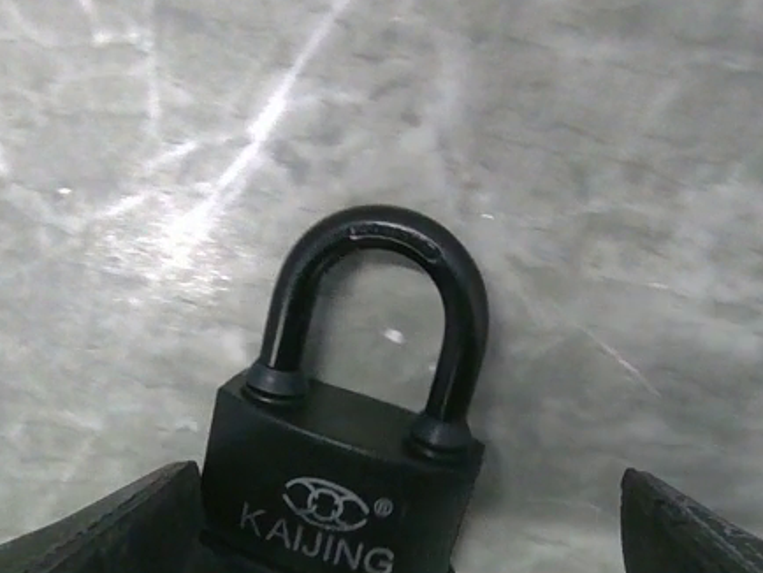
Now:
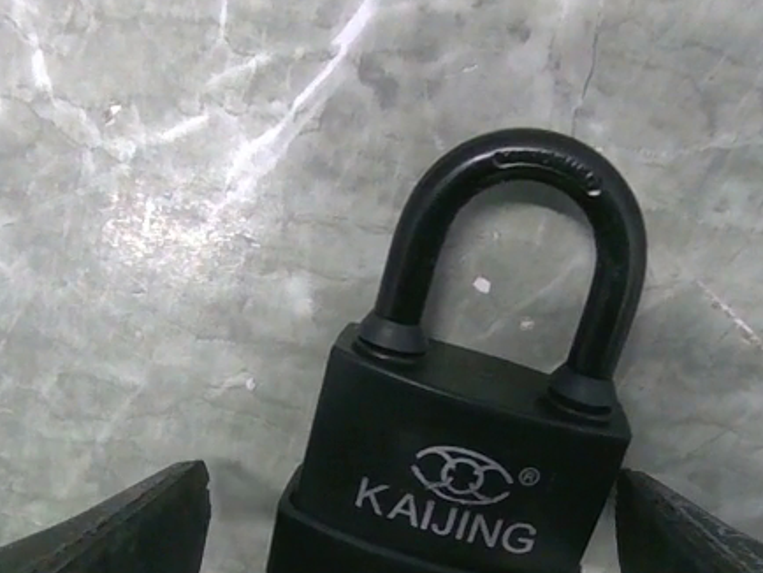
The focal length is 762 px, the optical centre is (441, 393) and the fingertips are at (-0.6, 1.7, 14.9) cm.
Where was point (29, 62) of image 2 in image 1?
out of view
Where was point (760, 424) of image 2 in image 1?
[649, 452]
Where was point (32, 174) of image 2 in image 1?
out of view
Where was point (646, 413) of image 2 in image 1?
[544, 445]
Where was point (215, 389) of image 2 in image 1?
[164, 431]
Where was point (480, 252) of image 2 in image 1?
[390, 307]
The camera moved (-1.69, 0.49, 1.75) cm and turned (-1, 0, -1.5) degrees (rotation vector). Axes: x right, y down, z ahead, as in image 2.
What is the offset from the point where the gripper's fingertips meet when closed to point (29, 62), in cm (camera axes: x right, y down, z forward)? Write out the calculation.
In image 1: out of view, so can't triangulate
Depth by eye ≈ 13.0 cm
Right of the camera = (x − centre x) × depth ÷ focal length = (29 − 441) × 13.0 ÷ 762 = -7.0 cm
Down from the camera = (y − centre y) × depth ÷ focal length = (62 − 393) × 13.0 ÷ 762 = -5.6 cm
Offset = (right, down, depth) − fingertips = (-7.0, -5.6, 13.0) − (-0.6, 1.7, 14.9) = (-6.4, -7.3, -1.9) cm
Between the fingers? no
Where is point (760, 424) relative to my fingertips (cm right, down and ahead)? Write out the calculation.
In image 1: (649, 452)
Lens distortion: small
Without the rotation = (649, 452) rotated by (1, 0, 1.5) degrees = (647, 444)
Disparity in x = 647 − 760 = -113 px
Pixels from centre = 647 − 441 = 206 px
Depth = (focal length × move right − pixels from centre × move ahead) ÷ disparity = (762 × (-1.69) − 206 × 1.75) ÷ (-113) = (-1287.78 − 360.5) ÷ (-113) = -1648.28 ÷ (-113) = 14.6 cm
Right of the camera = (x − centre x) × depth ÷ focal length = (760 − 441) × 14.6 ÷ 762 = 6.1 cm
Down from the camera = (y − centre y) × depth ÷ focal length = (424 − 393) × 14.6 ÷ 762 = 0.6 cm
Offset = (right, down, depth) − fingertips = (6.1, 0.6, 14.6) − (-0.6, 1.7, 14.9) = (6.7, -1.1, -0.3) cm
Between the fingers? no
